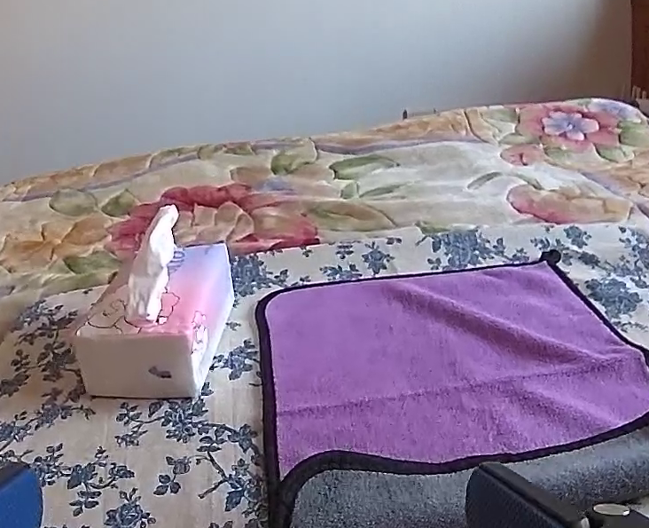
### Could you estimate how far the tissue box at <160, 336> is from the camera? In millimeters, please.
roughly 429 millimeters

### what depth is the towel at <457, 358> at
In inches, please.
roughly 18.3 inches

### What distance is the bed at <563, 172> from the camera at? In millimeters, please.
roughly 896 millimeters

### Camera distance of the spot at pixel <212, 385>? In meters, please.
roughly 0.461 meters

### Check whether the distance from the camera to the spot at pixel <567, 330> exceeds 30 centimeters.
yes

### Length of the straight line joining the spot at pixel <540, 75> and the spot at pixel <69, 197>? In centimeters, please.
roughly 140.7 centimeters

